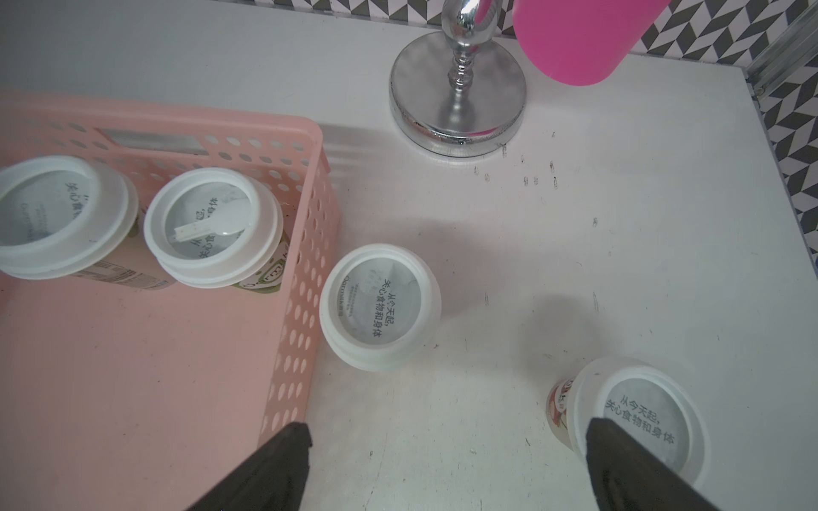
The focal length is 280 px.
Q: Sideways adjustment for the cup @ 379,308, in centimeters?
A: Probably 3.3 cm to the left.
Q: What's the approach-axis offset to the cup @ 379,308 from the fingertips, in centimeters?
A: 7.9 cm in the pointing direction.
